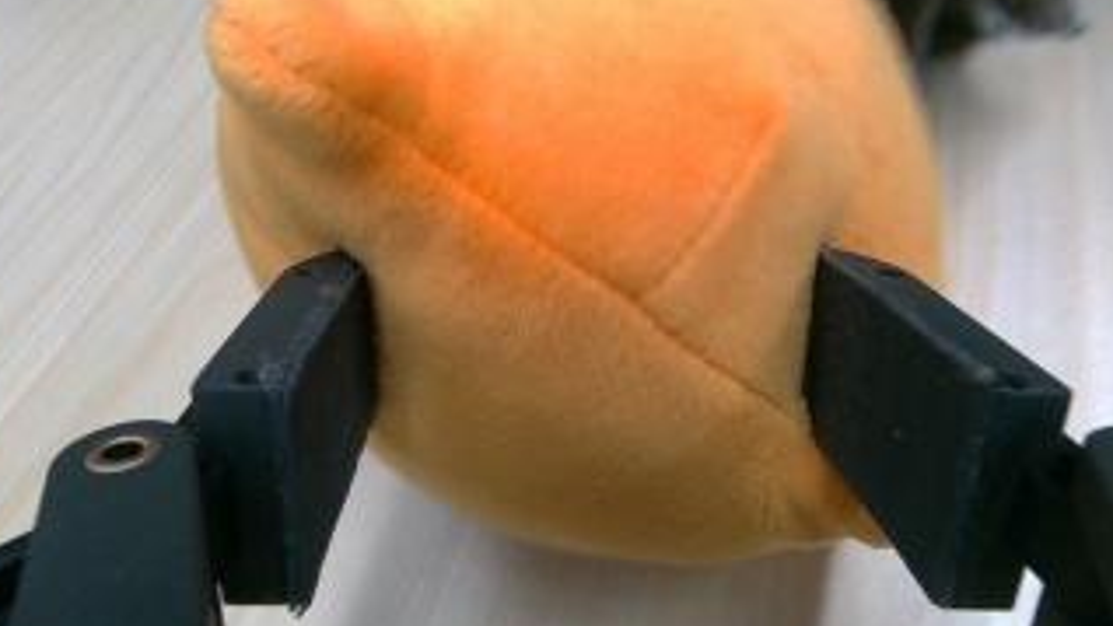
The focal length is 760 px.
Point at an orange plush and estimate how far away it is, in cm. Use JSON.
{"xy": [561, 64], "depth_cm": 8.9}
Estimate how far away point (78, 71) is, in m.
0.34
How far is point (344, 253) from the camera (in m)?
0.09
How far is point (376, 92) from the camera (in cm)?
8.2
